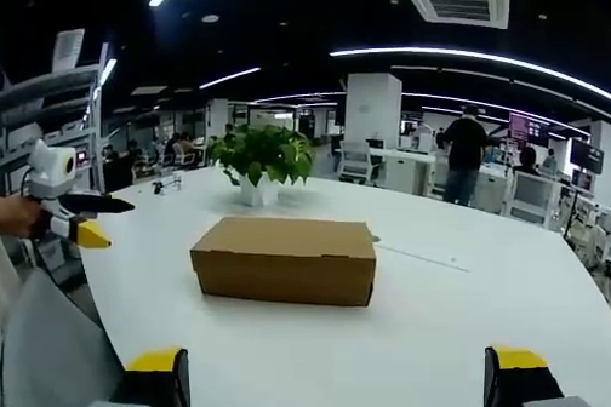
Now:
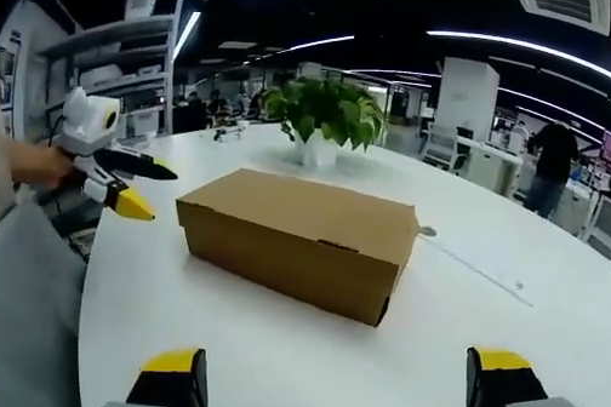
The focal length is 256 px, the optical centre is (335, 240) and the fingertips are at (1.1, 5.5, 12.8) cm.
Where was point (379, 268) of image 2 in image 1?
[364, 265]
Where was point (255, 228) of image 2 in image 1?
[264, 258]
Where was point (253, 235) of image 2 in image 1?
[260, 263]
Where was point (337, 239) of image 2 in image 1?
[330, 252]
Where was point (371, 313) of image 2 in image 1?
[360, 297]
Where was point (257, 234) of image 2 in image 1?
[264, 262]
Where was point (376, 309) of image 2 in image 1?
[364, 293]
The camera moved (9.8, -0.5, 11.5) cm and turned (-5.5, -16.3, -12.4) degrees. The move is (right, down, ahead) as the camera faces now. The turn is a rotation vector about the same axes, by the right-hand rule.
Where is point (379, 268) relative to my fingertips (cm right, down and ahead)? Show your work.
Same point in image 1: (364, 265)
Lens distortion: small
Corrected for the turn = (364, 265) rotated by (5.5, 16.3, 12.4) degrees = (437, 256)
Parallax in x = 437 - 379 = 58 px
Pixels from centre = 437 - 335 = 102 px
Depth = (focal length · move right - pixels from centre · move ahead) / parallax = (256 · 9.8 - 102 · 11.5) / 58 = (2508.8 - 1173) / 58 = 1335.8 / 58 = 23.0 cm
Right of the camera = (x - centre x) · depth / focal length = (379 - 335) · 23.0 / 256 = 4.0 cm
Down from the camera = (y - centre y) · depth / focal length = (268 - 240) · 23.0 / 256 = 2.5 cm
Offset = (right, down, depth) - fingertips = (4.0, 2.5, 23.0) - (1.1, 5.5, 12.8) = (2.9, -3.0, 10.2) cm
Between the fingers? no
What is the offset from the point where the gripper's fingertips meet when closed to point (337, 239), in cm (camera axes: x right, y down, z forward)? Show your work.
Same point in image 1: (330, 252)
Lens distortion: small
Corrected for the turn = (330, 252) rotated by (5.5, 16.3, 12.4) degrees = (404, 234)
Parallax in x = 404 - 337 = 67 px
Pixels from centre = 404 - 335 = 69 px
Depth = (focal length · move right - pixels from centre · move ahead) / parallax = (256 · 9.8 - 69 · 11.5) / 67 = (2508.8 - 793.5) / 67 = 1715.3 / 67 = 25.6 cm
Right of the camera = (x - centre x) · depth / focal length = (337 - 335) · 25.6 / 256 = 0.2 cm
Down from the camera = (y - centre y) · depth / focal length = (239 - 240) · 25.6 / 256 = -0.1 cm
Offset = (right, down, depth) - fingertips = (0.2, -0.1, 25.6) - (1.1, 5.5, 12.8) = (-0.9, -5.6, 12.8) cm
Between the fingers? no
